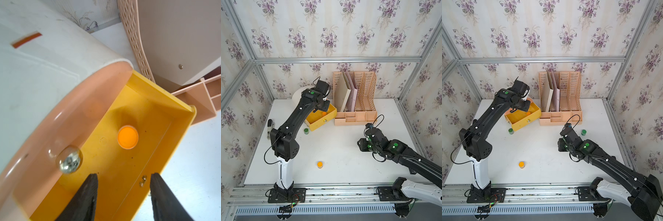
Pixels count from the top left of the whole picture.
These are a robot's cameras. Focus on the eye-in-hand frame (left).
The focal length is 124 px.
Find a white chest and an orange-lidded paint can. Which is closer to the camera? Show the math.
White chest: at (7, 76), depth: about 8.5 cm
Orange-lidded paint can: at (127, 137), depth: about 18.8 cm
Depths: 8.5 < 18.8
Closer to the camera: white chest
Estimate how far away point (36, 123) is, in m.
0.074
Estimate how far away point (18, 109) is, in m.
0.079
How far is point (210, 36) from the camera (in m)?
0.148
